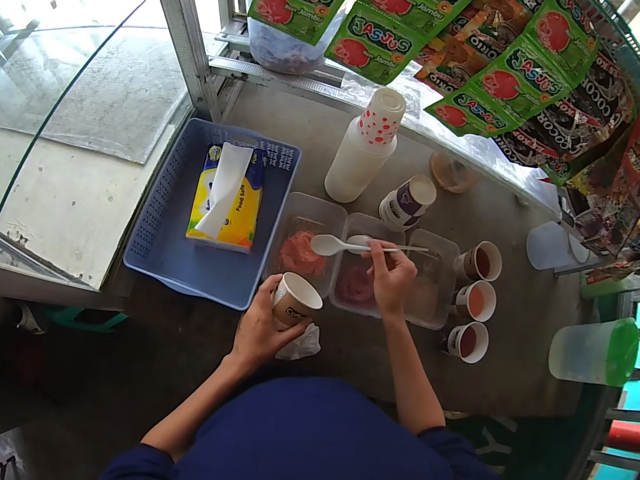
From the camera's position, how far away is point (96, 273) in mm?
365

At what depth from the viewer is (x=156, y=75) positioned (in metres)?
0.474

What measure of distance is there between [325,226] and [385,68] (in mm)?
332

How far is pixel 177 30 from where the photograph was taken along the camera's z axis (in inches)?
11.26

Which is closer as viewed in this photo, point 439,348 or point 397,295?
point 397,295

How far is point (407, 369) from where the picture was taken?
1.338ft

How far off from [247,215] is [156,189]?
0.515 feet

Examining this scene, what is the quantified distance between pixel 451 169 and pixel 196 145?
0.523 metres

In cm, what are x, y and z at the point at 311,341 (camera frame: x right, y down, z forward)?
(-1.1, 17.1, 50.3)

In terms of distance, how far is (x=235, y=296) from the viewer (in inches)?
19.18

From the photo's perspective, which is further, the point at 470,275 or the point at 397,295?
the point at 470,275

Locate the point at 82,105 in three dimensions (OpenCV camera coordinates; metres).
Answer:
(-0.458, -0.275, 0.430)

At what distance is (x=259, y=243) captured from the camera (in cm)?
54.4

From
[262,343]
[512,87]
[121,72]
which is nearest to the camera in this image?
[512,87]

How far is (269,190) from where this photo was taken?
1.914 ft

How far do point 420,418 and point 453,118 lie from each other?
1.297 ft

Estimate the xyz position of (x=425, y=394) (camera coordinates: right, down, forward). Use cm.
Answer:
(16.6, 22.3, 39.6)

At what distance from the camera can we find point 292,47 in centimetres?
41.0

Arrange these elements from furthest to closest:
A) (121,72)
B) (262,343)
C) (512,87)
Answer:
(121,72)
(262,343)
(512,87)

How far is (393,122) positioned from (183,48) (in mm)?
288

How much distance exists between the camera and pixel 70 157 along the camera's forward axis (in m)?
0.408

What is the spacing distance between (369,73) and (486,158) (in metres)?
0.302
